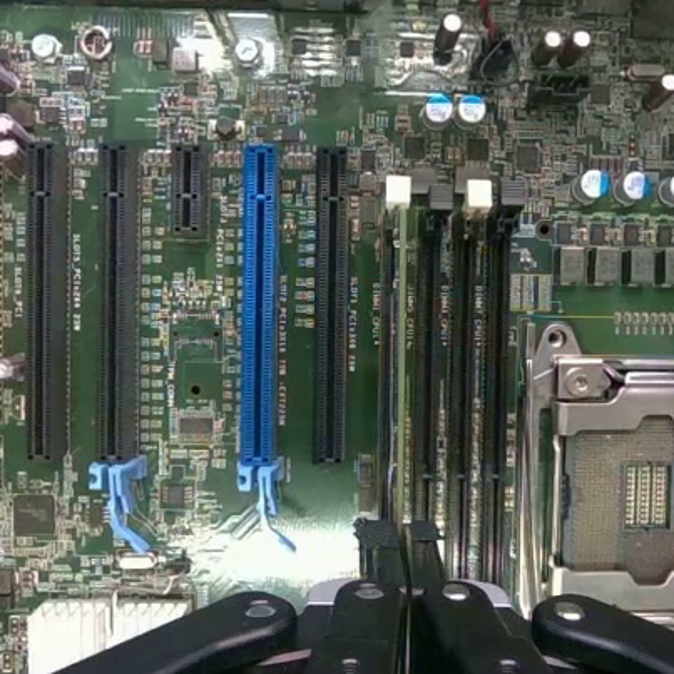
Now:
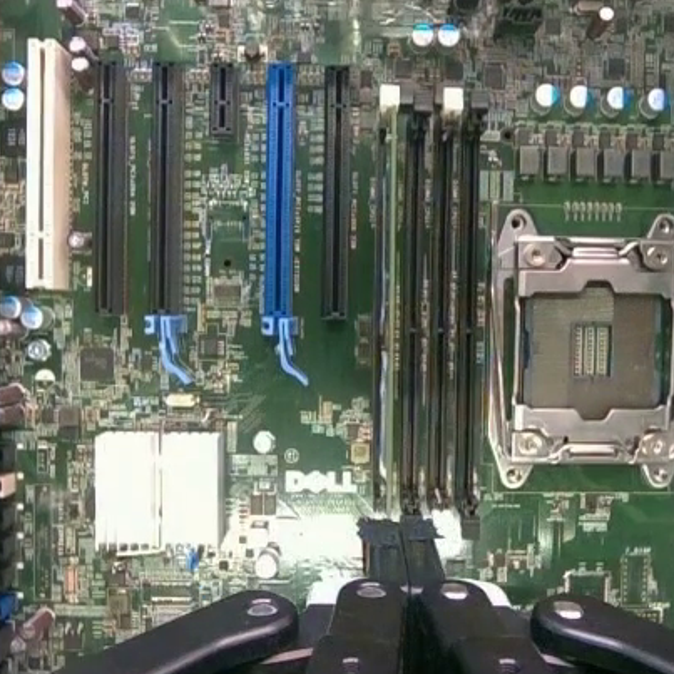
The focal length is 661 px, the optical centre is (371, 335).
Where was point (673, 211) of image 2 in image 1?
out of view
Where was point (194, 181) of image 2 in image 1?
[154, 289]
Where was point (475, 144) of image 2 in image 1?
[505, 246]
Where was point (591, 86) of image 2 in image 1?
[647, 168]
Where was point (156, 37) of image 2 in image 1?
[106, 109]
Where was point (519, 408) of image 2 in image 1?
[558, 572]
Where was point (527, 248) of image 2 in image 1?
[569, 373]
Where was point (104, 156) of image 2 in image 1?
[39, 261]
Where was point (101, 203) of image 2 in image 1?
[34, 319]
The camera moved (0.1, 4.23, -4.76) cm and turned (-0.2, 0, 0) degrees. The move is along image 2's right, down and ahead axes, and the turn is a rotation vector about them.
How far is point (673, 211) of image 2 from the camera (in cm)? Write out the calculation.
Same point in image 1: out of view, so can't triangulate
Depth by eye ≈ 24.7 cm
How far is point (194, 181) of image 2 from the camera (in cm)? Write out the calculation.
Same point in image 1: (154, 289)
Lens distortion: small
With the camera's turn undone = (154, 289) rotated by (0.2, 0, 0) degrees = (154, 287)
Shift in y = 287 - 181 = 106 px
Pixels from centre = 287 - 335 = -48 px
Depth = (focal length · move down - pixels from centre · move ahead) / shift = (661 · 4.23 - (-48) · (-4.76)) / 106 = (2796.03 - 228.48) / 106 = 2567.55 / 106 = 24.2 cm
